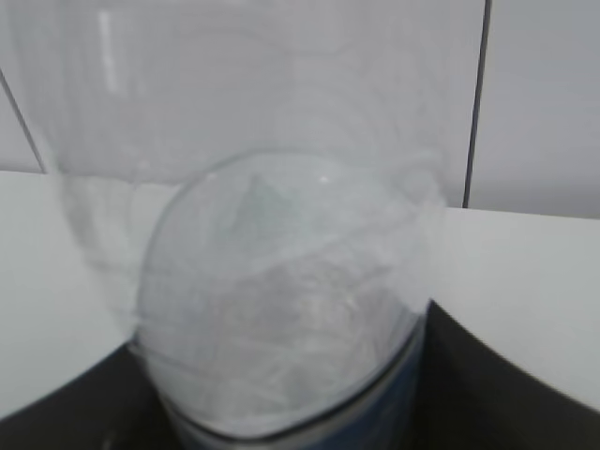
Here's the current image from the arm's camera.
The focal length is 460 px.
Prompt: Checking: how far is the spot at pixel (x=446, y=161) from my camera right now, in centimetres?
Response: Around 34.1 centimetres

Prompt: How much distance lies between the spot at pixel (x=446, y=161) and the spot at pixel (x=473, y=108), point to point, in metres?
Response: Around 0.045 metres

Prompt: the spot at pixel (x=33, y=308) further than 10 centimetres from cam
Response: Yes

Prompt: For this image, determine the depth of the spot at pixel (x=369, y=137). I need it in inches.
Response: Around 13.3 inches

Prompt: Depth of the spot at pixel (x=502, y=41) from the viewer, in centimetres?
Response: Around 28.3 centimetres

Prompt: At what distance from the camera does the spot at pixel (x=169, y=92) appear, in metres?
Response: Around 0.362 metres

